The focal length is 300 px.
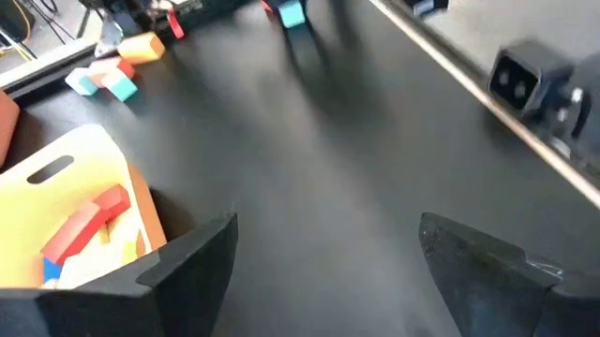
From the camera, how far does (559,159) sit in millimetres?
248

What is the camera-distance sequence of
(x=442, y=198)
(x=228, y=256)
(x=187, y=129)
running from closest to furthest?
(x=228, y=256)
(x=442, y=198)
(x=187, y=129)

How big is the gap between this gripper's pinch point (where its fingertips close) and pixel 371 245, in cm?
15.0

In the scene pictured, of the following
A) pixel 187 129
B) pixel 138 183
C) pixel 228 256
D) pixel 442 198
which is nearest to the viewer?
pixel 228 256

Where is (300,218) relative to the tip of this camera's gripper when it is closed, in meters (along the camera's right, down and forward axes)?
(-0.012, 0.024, 0.167)

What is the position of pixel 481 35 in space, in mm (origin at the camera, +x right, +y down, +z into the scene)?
(215, -164, 361)

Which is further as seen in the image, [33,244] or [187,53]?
[187,53]

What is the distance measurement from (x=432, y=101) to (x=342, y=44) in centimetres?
16.2

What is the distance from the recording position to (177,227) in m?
0.304

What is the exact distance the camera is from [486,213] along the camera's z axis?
0.238 m

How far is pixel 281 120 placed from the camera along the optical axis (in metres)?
0.356

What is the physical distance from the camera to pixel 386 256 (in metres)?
0.239

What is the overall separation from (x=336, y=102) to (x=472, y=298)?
0.968 feet

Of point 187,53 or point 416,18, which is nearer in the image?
point 416,18

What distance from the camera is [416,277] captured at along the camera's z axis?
22.5cm

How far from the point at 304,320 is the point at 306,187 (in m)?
0.118

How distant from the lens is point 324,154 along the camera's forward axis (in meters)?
0.311

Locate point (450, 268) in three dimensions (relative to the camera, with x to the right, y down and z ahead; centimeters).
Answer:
(4.3, 2.8, 8.8)

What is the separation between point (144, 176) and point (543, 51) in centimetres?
41.8

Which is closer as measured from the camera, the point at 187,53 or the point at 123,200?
the point at 123,200

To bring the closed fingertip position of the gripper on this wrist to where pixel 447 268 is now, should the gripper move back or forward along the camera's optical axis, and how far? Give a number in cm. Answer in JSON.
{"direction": "back", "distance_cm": 2.0}

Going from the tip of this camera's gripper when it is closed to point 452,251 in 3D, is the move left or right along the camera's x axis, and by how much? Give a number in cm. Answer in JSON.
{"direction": "right", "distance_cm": 3.3}

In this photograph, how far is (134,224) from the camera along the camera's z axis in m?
0.314

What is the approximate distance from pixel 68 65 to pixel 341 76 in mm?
551

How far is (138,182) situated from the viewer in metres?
0.306

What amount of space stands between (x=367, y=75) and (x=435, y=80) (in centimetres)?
7.6

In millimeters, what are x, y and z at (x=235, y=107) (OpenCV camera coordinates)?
(-86, -83, 392)
